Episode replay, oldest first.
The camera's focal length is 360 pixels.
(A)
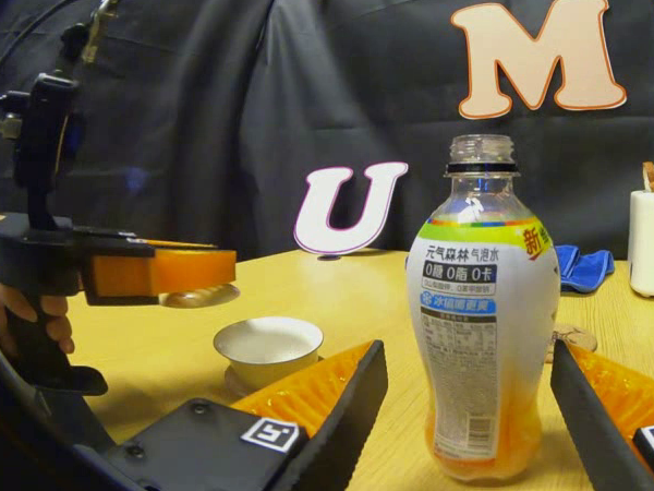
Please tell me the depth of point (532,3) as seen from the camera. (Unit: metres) 0.515
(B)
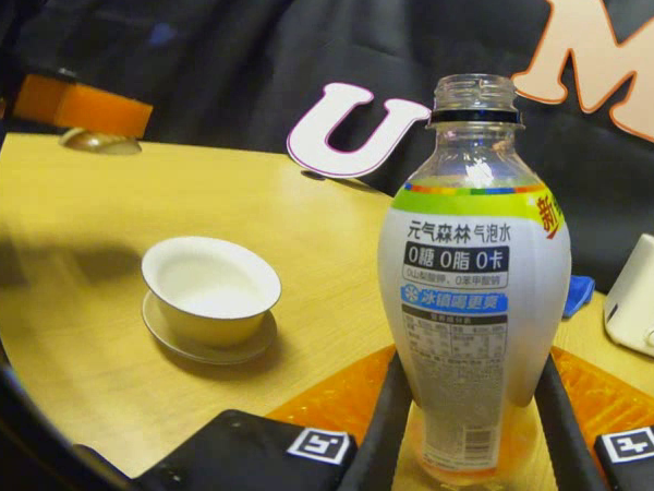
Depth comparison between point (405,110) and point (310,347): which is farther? point (405,110)
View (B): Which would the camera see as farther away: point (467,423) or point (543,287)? point (467,423)
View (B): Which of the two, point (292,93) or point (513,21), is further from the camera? point (292,93)
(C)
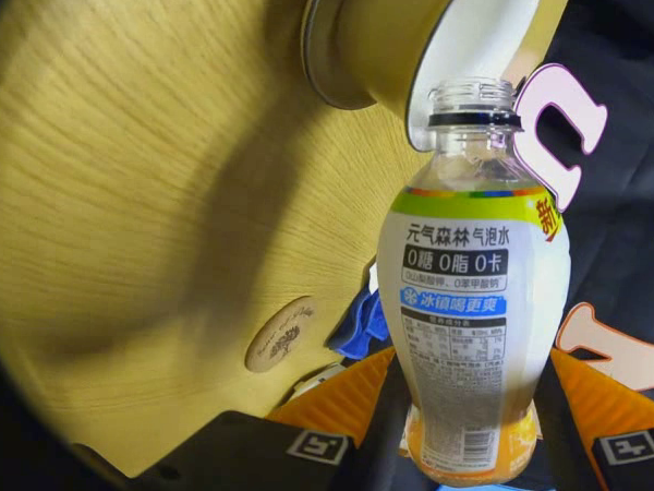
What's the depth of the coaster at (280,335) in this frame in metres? 0.301
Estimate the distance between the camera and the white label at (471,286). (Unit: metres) 0.082
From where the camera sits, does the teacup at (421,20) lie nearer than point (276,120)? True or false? true
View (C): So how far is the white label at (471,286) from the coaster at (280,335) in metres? 0.245
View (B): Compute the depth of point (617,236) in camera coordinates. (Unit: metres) 0.503
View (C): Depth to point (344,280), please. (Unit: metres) 0.359
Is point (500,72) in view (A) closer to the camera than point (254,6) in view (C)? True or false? false
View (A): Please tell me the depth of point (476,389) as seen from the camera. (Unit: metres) 0.130
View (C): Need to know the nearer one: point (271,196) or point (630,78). point (271,196)
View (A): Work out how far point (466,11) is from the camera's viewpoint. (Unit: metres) 0.621
